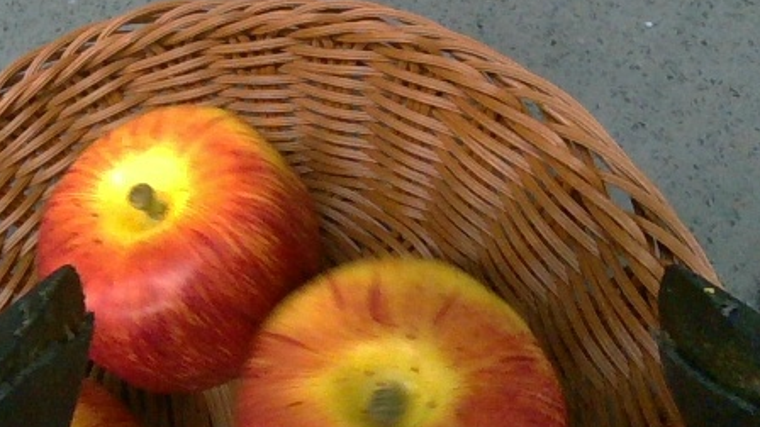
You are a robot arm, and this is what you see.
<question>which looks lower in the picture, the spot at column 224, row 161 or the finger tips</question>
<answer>In the picture, the finger tips appear lower than the spot at column 224, row 161.</answer>
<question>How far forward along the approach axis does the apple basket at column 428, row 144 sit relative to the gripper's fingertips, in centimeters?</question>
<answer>About 9.7 centimeters along the axis.</answer>
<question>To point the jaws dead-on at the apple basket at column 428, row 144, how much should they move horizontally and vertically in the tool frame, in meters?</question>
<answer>To line the gripper up with the apple basket at column 428, row 144 in its own frame, it should move 0.030 meters to the right and 0.035 meters down.</answer>
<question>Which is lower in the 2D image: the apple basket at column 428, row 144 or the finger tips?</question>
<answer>In the 2D image, the finger tips appear lower than the apple basket at column 428, row 144.</answer>
